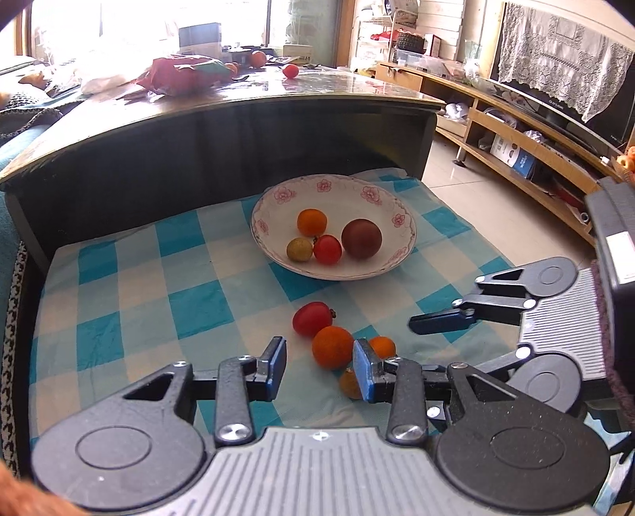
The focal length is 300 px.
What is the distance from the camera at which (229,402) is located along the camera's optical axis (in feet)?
0.232

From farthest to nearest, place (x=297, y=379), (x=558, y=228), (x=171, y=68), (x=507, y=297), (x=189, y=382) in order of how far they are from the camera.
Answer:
(x=558, y=228) > (x=171, y=68) > (x=297, y=379) > (x=507, y=297) > (x=189, y=382)

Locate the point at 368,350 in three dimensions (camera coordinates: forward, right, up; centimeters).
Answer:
(12.5, 2.2, -3.3)

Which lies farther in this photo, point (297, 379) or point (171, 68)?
point (171, 68)

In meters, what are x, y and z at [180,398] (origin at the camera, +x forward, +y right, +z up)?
(0.069, -0.038, -0.034)

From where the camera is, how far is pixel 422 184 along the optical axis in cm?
43.4

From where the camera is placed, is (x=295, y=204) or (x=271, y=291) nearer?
(x=271, y=291)

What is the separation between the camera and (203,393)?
3.40 inches

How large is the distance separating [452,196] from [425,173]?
179 millimetres

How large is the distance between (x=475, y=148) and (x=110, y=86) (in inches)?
56.57

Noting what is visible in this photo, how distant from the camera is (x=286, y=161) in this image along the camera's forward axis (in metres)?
0.361

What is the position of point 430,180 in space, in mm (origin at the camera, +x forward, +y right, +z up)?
(1098, 454, 387)

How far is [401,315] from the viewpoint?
27.2 cm

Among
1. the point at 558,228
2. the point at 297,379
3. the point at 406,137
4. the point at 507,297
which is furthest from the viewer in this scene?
the point at 558,228

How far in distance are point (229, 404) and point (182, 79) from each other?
1.207ft

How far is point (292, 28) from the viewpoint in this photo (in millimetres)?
1949

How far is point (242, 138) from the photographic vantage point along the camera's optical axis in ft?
1.009

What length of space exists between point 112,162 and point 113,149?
1.7 centimetres

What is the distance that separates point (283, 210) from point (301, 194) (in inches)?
1.46

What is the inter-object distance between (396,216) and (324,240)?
0.106 metres

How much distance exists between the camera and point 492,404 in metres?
0.061

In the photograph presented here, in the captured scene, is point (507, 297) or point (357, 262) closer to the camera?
point (507, 297)

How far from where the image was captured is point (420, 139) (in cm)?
43.7
